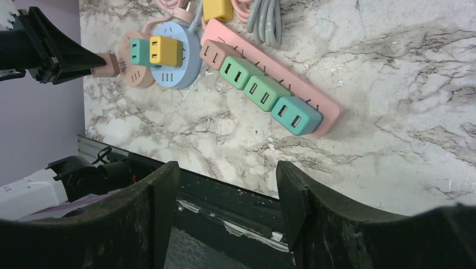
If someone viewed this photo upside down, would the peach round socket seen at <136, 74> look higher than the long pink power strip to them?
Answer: Yes.
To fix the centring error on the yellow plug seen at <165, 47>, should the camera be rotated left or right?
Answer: Left.
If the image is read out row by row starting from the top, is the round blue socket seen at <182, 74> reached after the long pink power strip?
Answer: Yes.
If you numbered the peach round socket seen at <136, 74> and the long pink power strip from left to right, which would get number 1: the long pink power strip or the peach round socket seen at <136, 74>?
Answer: The peach round socket.
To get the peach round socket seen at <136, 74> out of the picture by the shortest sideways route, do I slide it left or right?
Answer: Left.
